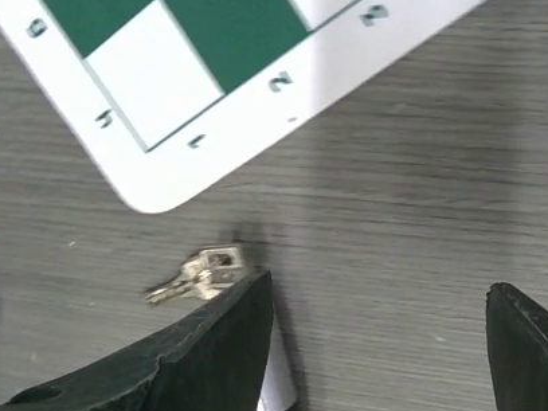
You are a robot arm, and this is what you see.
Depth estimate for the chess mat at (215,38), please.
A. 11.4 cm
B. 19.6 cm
B. 19.6 cm
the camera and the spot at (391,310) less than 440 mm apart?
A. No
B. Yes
B. Yes
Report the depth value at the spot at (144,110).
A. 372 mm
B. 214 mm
B. 214 mm
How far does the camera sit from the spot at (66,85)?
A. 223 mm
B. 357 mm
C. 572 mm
A. 223 mm
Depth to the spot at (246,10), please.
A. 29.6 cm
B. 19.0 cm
B. 19.0 cm
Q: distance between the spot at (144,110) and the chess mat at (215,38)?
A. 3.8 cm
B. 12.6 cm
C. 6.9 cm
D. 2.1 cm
A. 3.8 cm
